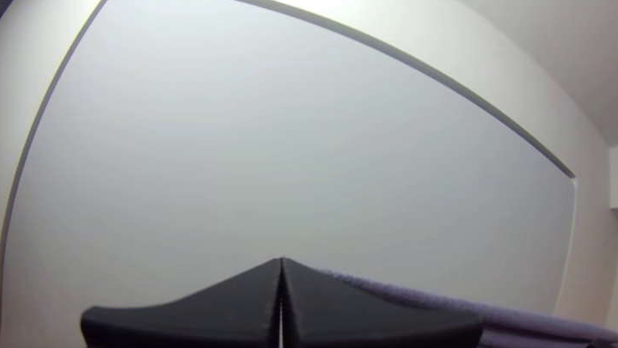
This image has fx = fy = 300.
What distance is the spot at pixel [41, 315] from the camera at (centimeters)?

39.7 cm

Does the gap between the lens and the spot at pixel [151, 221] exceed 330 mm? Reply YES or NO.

YES

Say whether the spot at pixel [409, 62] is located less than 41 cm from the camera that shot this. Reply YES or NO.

NO

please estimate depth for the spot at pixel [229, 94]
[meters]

0.520 m

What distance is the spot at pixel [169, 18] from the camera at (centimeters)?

52.1 cm

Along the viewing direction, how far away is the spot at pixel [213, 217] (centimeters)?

48.9 cm

